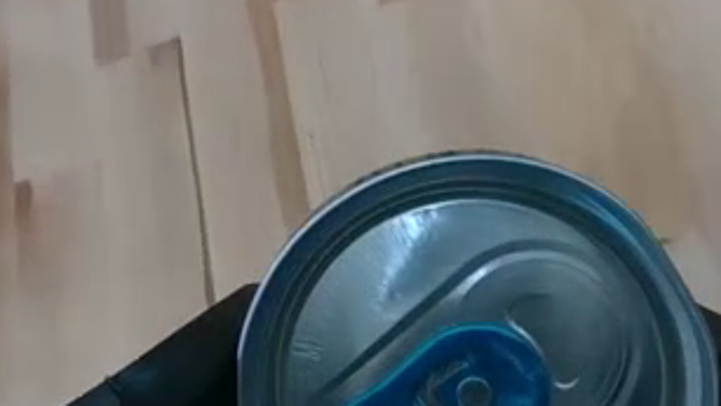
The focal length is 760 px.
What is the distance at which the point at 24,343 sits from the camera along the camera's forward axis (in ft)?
1.02

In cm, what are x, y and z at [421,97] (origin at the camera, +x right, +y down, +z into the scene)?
(2.4, -4.0, 29.0)

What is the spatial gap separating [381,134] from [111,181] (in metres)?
0.12

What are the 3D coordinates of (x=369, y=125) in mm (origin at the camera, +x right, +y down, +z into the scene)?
(4, -30, 293)

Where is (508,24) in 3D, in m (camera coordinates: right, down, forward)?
(0.057, -0.068, 0.287)

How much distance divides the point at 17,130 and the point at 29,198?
1.38 inches

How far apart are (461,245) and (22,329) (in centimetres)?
27.8

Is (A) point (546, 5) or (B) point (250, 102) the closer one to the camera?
(A) point (546, 5)

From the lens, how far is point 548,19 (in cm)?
28.3

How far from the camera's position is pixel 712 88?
0.26 metres

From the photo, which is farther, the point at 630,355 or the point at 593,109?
the point at 593,109

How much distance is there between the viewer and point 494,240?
0.08 m

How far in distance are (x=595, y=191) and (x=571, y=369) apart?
0.02 meters

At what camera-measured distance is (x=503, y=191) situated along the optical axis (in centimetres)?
8.3

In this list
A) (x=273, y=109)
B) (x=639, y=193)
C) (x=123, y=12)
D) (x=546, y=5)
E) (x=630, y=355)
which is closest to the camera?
(x=630, y=355)

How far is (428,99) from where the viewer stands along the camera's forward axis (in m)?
0.29

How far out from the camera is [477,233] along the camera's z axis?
0.271 feet

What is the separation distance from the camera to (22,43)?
36.0 cm

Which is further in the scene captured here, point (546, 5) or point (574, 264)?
point (546, 5)

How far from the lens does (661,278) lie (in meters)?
0.08

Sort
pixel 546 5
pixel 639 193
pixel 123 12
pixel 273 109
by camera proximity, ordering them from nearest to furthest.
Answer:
pixel 639 193, pixel 546 5, pixel 273 109, pixel 123 12

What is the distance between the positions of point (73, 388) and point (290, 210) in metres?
0.11

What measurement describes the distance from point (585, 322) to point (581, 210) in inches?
0.47
